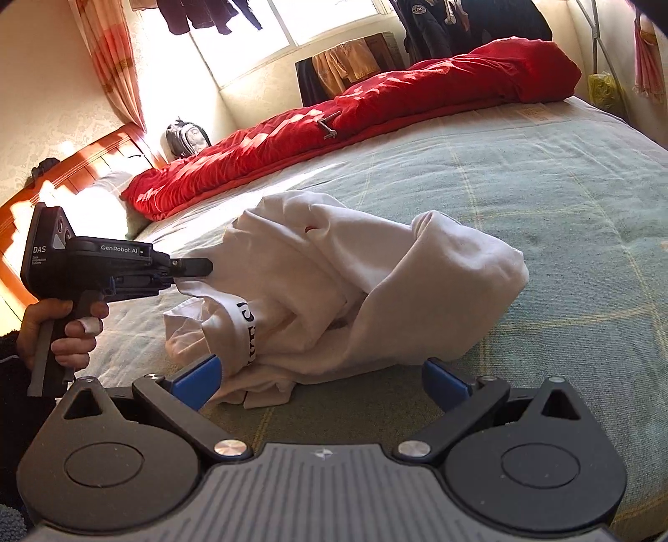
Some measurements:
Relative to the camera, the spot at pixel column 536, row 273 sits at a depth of 22 cm.
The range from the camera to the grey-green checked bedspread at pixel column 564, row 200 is 27 cm.
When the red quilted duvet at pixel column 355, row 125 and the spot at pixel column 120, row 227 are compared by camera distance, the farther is the spot at pixel column 120, row 227.
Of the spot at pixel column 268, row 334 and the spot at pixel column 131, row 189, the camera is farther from the spot at pixel column 131, row 189.
